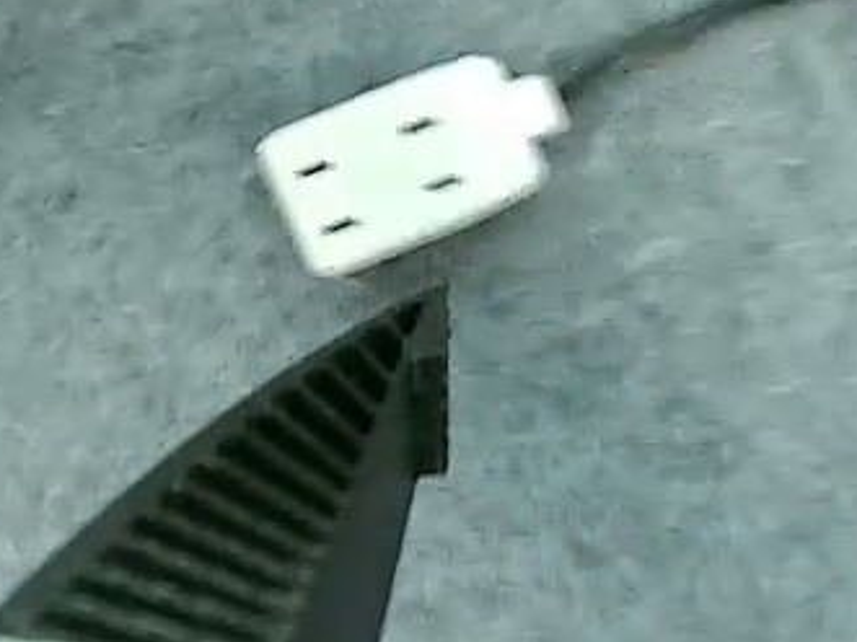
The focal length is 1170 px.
> Would the plug at (428, 154) make it through a 4.7cm-wide passage?
Options: Yes | No
Yes
> wondering how long the plug at (428, 154) is
Options: 9.6cm | 15.8cm | 26.1cm | 5.8cm
5.8cm
